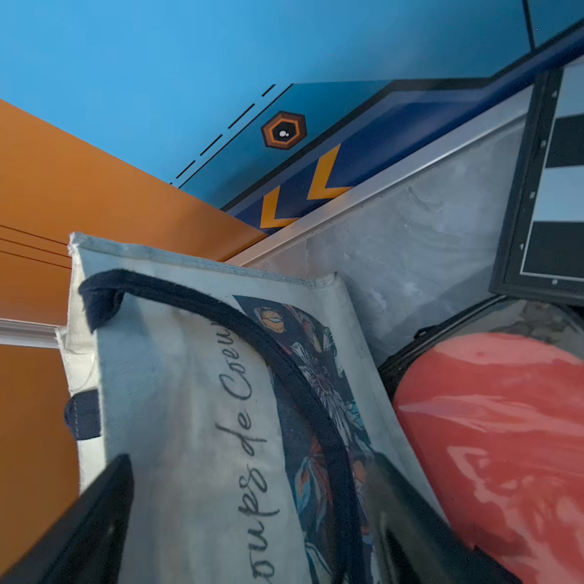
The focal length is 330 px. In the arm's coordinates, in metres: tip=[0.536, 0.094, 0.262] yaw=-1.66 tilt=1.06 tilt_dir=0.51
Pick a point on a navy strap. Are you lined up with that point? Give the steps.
Navy strap: pixel (100, 302)
Where the gripper would land if lowered vertically: (460, 436)
Offset right in the image ≈ -0.069 m
Offset up in the image ≈ 0.058 m
Image right, in the arm's axes = (cos(yaw), sin(yaw)) = (cos(-1.66), sin(-1.66)) = (-0.089, -0.996)
Image up, in the arm's axes = (-sin(yaw), cos(yaw)) = (0.996, -0.089)
Move = offset right × image right + offset up × image up = -0.069 × (-0.089, -0.996) + 0.058 × (0.996, -0.089) = (0.064, 0.064) m
Goal = tip + move = (0.536, 0.094) + (0.064, 0.064) = (0.600, 0.158) m
Length of the move = √(0.064² + 0.064²) = 0.091 m
Lined up (within 0.02 m)? 0.091 ≥ 0.02, so no
